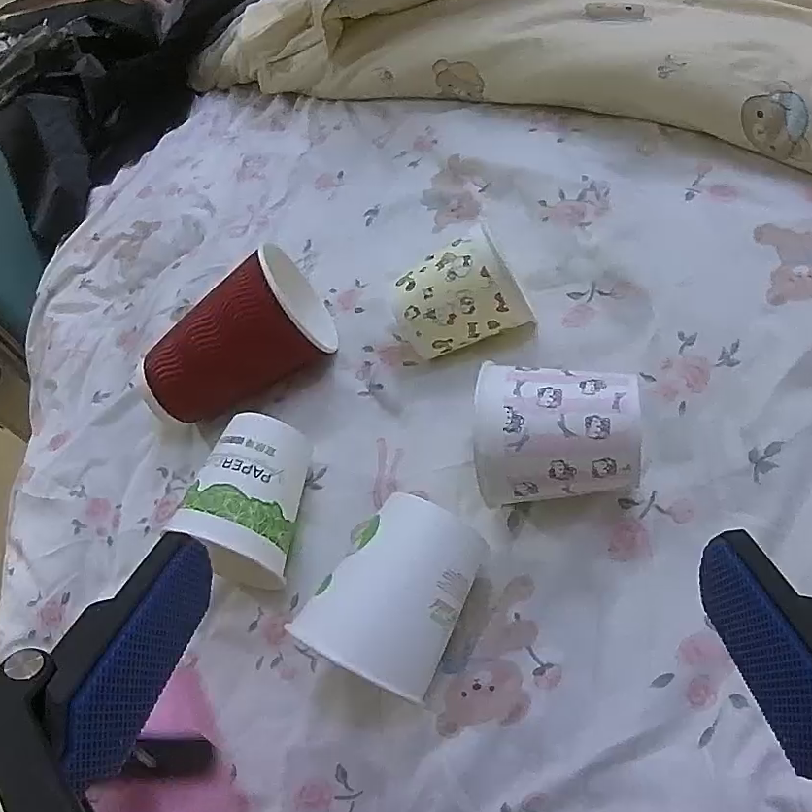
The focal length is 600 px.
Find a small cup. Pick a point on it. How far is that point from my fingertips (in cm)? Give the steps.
Where the fingertips would meet: at (459, 532), depth: about 12.9 cm
Small cup: at (552, 433), depth: about 24.5 cm
Forward = object depth - fingertip depth = 24.5 - 12.9 = 11.6 cm
Right of the fingertips: about 3.9 cm
Down from the fingertips: about -0.9 cm
Distance = sqrt(forward^2 + right^2 + down^2) = sqrt(11.6^2 + 3.9^2 + (-0.9)^2) = 12.3 cm
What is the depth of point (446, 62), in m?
0.48
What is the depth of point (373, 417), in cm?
35.1
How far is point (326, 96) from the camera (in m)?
0.61
